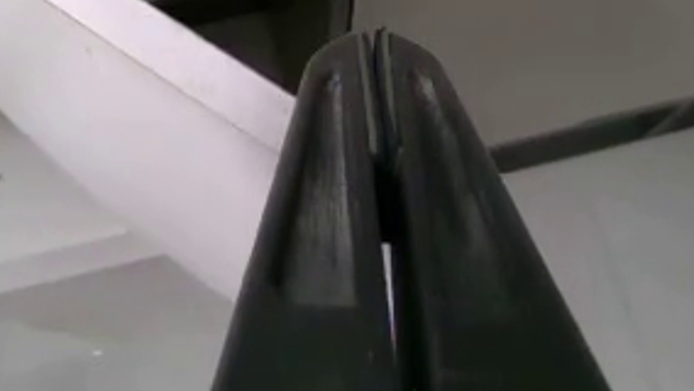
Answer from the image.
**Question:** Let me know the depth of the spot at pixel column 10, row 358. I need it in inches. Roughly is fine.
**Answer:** 38 in

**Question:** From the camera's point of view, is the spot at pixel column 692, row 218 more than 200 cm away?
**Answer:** no

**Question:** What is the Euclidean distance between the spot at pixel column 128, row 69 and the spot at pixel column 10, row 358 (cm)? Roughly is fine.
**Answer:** 91 cm

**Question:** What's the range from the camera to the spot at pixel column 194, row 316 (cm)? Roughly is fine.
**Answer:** 99 cm

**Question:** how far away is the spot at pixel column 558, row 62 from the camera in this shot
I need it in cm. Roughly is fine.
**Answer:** 65 cm

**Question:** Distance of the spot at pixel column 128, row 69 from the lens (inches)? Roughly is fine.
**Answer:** 6 in

